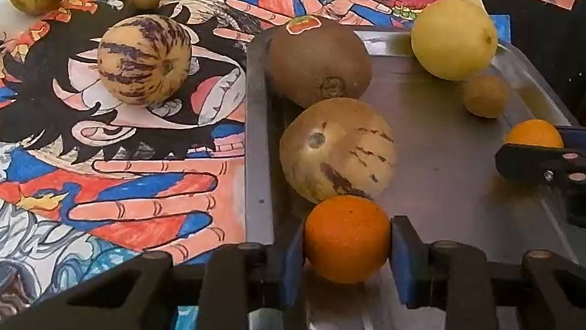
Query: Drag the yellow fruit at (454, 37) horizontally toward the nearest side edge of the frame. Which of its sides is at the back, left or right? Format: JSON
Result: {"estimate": "left"}
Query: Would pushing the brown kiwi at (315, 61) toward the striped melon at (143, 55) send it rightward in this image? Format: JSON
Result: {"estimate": "no"}
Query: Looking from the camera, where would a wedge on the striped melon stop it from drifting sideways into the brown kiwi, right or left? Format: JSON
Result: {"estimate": "right"}
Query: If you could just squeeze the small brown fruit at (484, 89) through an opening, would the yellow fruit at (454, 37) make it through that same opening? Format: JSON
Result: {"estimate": "no"}
